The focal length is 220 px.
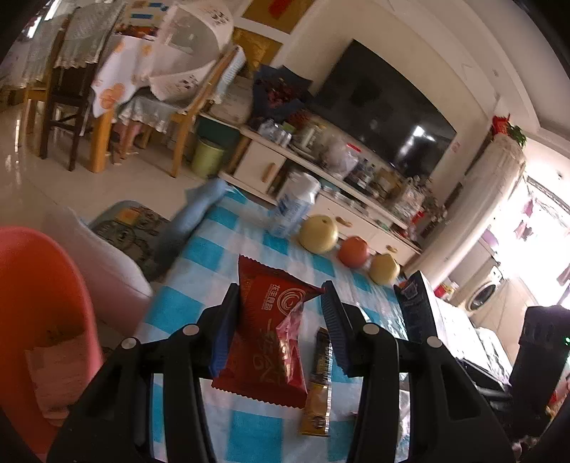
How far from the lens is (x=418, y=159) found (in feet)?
5.032

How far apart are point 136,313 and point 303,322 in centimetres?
22.1

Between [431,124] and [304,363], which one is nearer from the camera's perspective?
[304,363]

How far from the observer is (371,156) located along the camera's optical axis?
1571 mm

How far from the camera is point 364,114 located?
4.521 ft

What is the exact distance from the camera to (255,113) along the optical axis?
1.289m

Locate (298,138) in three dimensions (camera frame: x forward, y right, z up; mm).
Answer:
(1347, 111, 623)

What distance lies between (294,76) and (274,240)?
4.592 ft

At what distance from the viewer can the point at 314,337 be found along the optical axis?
0.280m

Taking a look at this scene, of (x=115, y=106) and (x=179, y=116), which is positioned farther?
(x=179, y=116)

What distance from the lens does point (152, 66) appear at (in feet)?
2.189

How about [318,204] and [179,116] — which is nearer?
[179,116]

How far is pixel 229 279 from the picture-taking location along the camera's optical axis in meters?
0.290

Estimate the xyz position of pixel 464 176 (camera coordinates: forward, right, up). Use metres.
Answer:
(1.561, 1.828, 0.566)

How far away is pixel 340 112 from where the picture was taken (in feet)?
4.547

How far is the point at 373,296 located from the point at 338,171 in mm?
1100

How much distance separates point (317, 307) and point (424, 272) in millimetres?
1860
